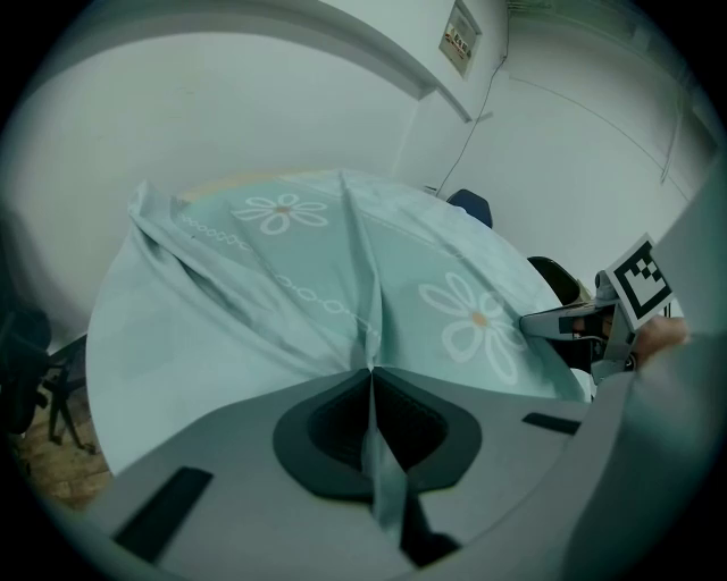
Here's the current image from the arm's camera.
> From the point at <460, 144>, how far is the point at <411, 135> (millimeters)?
about 549 mm
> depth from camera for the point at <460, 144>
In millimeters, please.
about 1128 mm
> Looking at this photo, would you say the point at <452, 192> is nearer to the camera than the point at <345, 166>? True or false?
false
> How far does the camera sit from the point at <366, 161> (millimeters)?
about 979 mm
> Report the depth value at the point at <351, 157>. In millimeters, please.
about 896 mm
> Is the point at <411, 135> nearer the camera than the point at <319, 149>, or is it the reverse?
the point at <319, 149>
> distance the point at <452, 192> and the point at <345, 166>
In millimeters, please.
about 1026 mm
